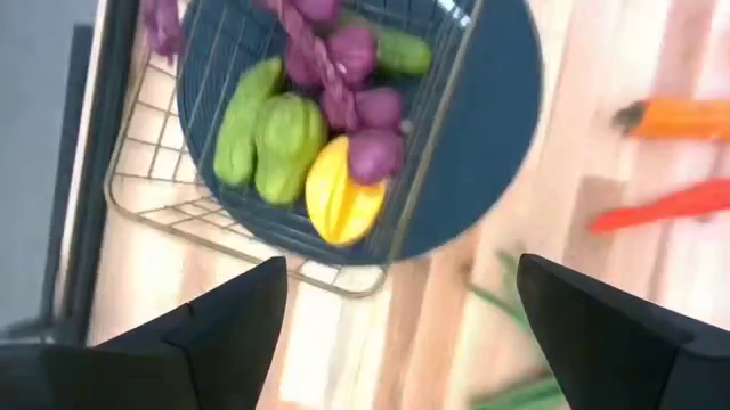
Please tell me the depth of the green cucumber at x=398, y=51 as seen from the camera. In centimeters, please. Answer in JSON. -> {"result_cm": 34.6}
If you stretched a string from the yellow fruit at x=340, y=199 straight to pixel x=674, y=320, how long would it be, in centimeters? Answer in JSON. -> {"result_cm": 27.4}
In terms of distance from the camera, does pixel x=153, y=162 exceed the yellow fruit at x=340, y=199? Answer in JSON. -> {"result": true}
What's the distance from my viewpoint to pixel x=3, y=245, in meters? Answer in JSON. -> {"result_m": 0.712}
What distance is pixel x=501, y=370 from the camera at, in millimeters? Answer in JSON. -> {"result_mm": 386}
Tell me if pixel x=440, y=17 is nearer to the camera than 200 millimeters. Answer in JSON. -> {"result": false}
